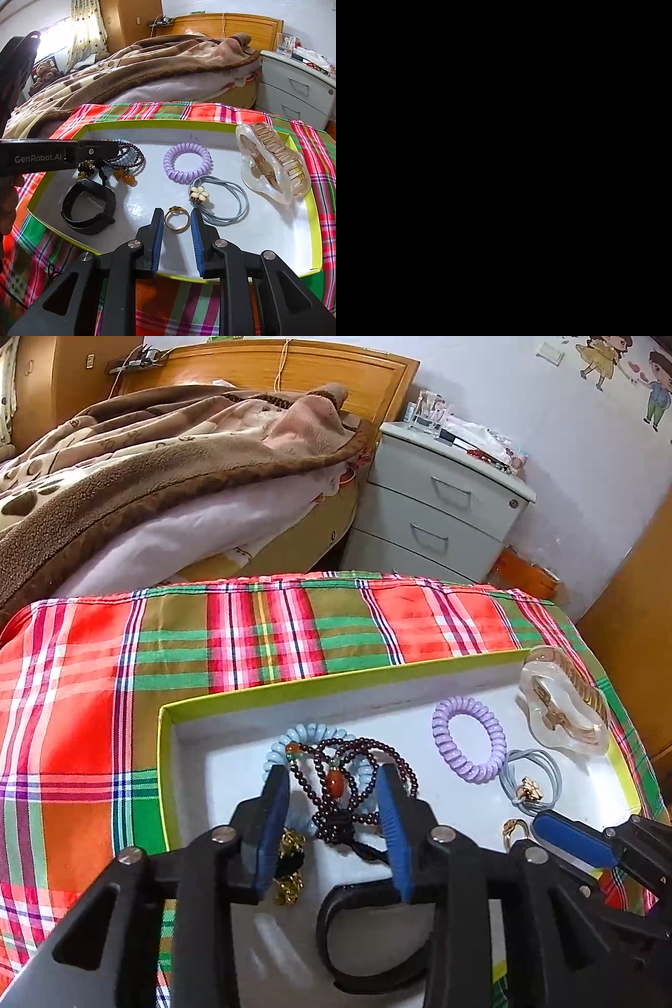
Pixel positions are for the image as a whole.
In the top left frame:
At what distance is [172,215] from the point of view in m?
0.13

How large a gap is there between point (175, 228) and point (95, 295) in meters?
0.09

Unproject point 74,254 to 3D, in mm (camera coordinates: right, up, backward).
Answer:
(-92, -82, -118)

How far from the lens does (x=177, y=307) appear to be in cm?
8.4

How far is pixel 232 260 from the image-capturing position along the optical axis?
0.202ft

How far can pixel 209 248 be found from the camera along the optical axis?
0.07 m

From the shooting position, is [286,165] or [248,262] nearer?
[248,262]

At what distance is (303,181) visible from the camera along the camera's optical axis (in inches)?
3.79

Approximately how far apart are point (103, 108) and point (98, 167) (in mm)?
188

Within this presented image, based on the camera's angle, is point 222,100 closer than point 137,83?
No

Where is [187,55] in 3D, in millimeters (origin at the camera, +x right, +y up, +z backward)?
(104, 658, -752)

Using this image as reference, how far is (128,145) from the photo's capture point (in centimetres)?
18.6

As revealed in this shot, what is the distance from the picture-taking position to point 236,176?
0.498 ft

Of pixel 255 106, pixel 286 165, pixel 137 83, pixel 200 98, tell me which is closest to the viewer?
pixel 286 165

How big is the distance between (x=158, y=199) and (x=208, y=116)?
0.487 ft

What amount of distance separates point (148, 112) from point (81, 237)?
21.1cm

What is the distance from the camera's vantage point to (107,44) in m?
1.69
